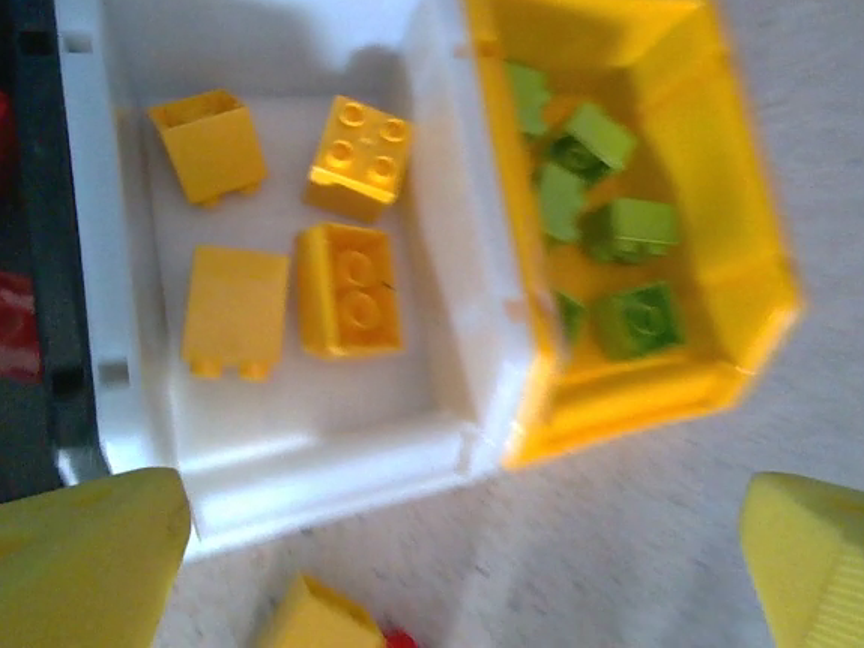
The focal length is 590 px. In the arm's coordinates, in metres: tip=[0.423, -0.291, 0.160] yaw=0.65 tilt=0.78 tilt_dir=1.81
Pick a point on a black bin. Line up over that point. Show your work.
Black bin: at (3, 438)
Where the gripper would land: (344, 462)
Error right in the picture: about -0.107 m
Error up in the picture: about 0.006 m
Picture right, in the arm's axes = (cos(yaw), sin(yaw)) = (cos(0.65), sin(0.65)) = (0.796, 0.605)
Picture up, in the arm's axes = (-sin(yaw), cos(yaw)) = (-0.605, 0.796)
Move = error right * picture right + error up * picture up = -0.107 * (0.796, 0.605) + 0.006 * (-0.605, 0.796) = (-0.089, -0.060) m
New position = tip + move = (0.423, -0.291) + (-0.089, -0.060) = (0.334, -0.351) m
Distance to move = sqrt((-0.089)^2 + (-0.060)^2) = 0.107 m
Lined up before moving (within 0.02 m)? 0.107 >= 0.02, so no
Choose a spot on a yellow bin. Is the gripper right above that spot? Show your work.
Yellow bin: at (747, 250)
Where the gripper would land: (344, 462)
Error right in the picture: about 0.156 m
Error up in the picture: about 0.081 m
Picture right, in the arm's axes = (cos(yaw), sin(yaw)) = (cos(0.65), sin(0.65)) = (0.796, 0.605)
Picture up, in the arm's axes = (-sin(yaw), cos(yaw)) = (-0.605, 0.796)
Move = error right * picture right + error up * picture up = 0.156 * (0.796, 0.605) + 0.081 * (-0.605, 0.796) = (0.075, 0.159) m
New position = tip + move = (0.423, -0.291) + (0.075, 0.159) = (0.498, -0.132) m
Distance to move = sqrt(0.075^2 + 0.159^2) = 0.176 m
Lined up (within 0.02 m)? 0.176 >= 0.02, so no
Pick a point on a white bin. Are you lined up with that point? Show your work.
White bin: at (439, 137)
Where the gripper would land: (344, 462)
Error right in the picture: about 0.025 m
Error up in the picture: about 0.110 m
Picture right, in the arm's axes = (cos(yaw), sin(yaw)) = (cos(0.65), sin(0.65)) = (0.796, 0.605)
Picture up, in the arm's axes = (-sin(yaw), cos(yaw)) = (-0.605, 0.796)
Move = error right * picture right + error up * picture up = 0.025 * (0.796, 0.605) + 0.110 * (-0.605, 0.796) = (-0.047, 0.103) m
New position = tip + move = (0.423, -0.291) + (-0.047, 0.103) = (0.376, -0.188) m
Distance to move = sqrt((-0.047)^2 + 0.103^2) = 0.113 m
Lined up (within 0.02 m)? 0.113 >= 0.02, so no
